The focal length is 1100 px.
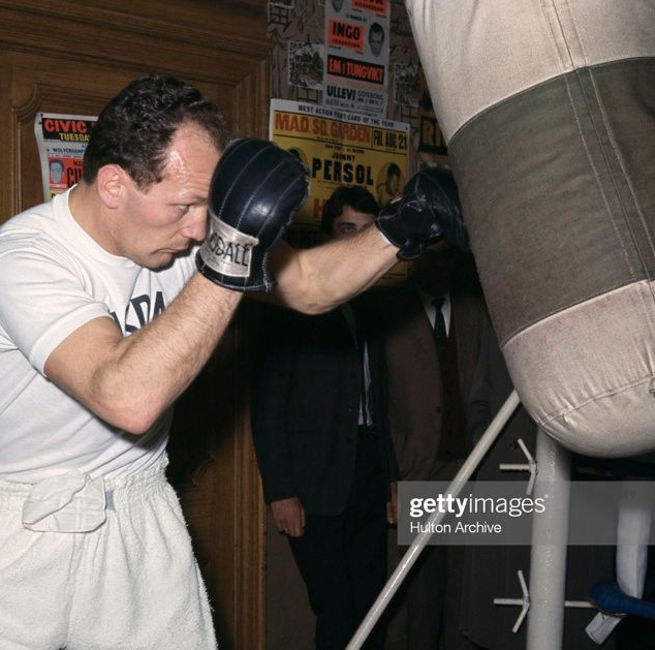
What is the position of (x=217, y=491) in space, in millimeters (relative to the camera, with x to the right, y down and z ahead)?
(-351, 530, 3501)

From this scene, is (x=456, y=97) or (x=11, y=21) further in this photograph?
(x=11, y=21)

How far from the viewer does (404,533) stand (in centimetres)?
377

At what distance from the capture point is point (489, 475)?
354cm

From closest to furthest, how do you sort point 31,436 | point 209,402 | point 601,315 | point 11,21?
point 601,315
point 31,436
point 11,21
point 209,402

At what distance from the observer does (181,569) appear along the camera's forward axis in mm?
2103

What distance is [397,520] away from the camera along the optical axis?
3685mm

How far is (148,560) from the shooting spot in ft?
6.79

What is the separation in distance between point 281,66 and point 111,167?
172cm

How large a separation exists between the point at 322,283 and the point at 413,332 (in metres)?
1.36

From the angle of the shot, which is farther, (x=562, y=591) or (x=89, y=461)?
(x=562, y=591)

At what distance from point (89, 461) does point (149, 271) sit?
1.28ft

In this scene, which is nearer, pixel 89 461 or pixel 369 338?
pixel 89 461

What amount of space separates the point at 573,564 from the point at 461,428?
1.95 feet

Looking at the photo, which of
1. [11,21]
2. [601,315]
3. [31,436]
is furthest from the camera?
[11,21]

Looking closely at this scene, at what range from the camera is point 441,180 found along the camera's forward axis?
7.12 feet

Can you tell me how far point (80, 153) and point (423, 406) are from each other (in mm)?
1368

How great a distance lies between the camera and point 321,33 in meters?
3.74

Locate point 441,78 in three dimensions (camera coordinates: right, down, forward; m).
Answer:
(0.19, -0.40, 1.82)

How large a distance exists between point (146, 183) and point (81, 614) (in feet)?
2.59

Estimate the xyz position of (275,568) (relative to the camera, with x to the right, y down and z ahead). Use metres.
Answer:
(-0.17, 0.80, 3.62)

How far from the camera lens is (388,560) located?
3.92 m

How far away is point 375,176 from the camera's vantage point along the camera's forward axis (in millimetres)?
3966
